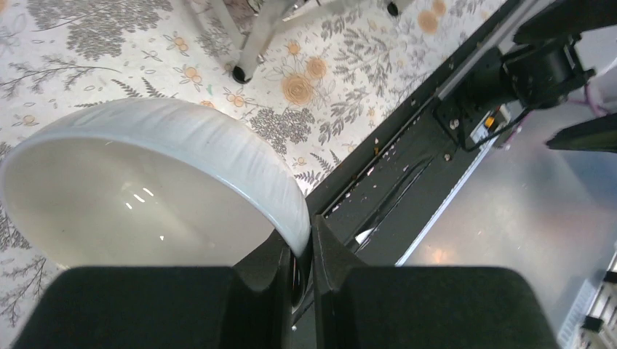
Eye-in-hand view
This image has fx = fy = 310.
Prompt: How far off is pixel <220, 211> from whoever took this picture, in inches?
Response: 6.7

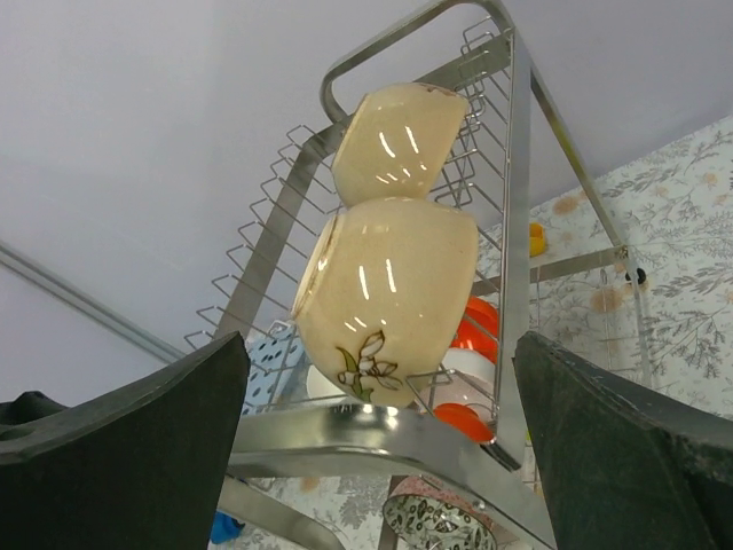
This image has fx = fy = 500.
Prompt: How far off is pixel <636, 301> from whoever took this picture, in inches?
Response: 22.7

